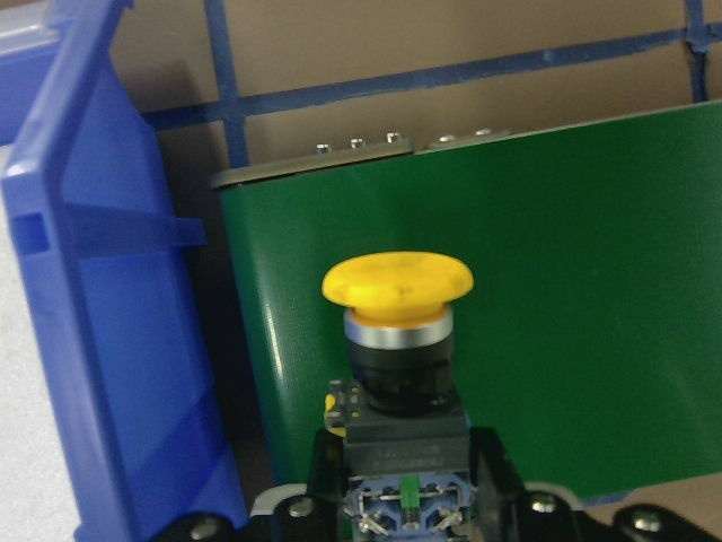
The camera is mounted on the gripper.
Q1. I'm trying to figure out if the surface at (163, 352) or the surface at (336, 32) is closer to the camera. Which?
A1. The surface at (163, 352)

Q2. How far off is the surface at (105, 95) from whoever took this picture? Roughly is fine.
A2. 21 centimeters

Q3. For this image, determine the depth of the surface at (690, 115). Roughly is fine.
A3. 21 centimeters

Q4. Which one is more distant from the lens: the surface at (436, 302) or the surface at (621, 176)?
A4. The surface at (621, 176)

